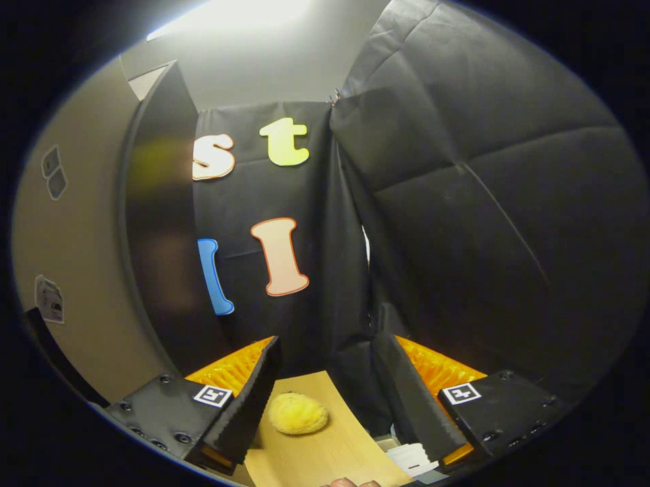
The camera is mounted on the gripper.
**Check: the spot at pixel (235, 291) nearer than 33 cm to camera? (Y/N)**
N.

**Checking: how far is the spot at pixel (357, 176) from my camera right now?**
62.1 cm.

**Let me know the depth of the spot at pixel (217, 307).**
62.2 cm.

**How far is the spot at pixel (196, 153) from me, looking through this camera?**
63.1 cm.

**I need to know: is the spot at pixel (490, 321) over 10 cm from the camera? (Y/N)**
Y.

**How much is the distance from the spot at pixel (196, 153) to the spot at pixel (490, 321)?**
98.5 cm.

